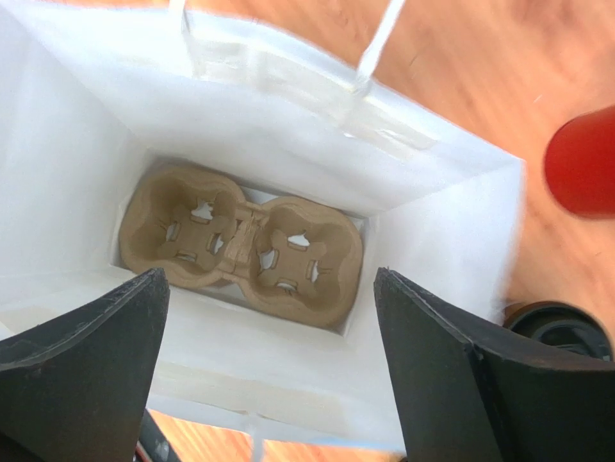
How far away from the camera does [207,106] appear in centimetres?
23.8

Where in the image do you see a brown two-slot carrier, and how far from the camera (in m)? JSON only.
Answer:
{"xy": [243, 240], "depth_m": 0.338}

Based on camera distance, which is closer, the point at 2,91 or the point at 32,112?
the point at 2,91

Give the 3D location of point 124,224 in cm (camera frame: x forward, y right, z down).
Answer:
(31.8, -14.6, -0.5)

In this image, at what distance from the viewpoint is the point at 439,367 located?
0.094 meters

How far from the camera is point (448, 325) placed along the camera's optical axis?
93 millimetres

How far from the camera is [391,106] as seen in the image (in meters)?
0.182

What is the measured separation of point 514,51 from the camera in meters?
0.422

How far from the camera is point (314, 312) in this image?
35.3 cm

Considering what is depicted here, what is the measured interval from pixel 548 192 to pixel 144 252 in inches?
15.26

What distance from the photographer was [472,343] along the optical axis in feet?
0.269

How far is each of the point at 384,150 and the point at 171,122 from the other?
143 millimetres

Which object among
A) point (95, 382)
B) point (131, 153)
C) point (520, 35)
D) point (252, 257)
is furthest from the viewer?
point (520, 35)

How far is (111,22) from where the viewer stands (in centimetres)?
17.2

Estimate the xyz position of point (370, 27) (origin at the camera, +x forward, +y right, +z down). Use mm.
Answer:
(413, 62, -201)

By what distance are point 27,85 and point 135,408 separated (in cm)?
16.2

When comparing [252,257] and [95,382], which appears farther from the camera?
[252,257]

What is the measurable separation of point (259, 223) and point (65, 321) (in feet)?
0.824
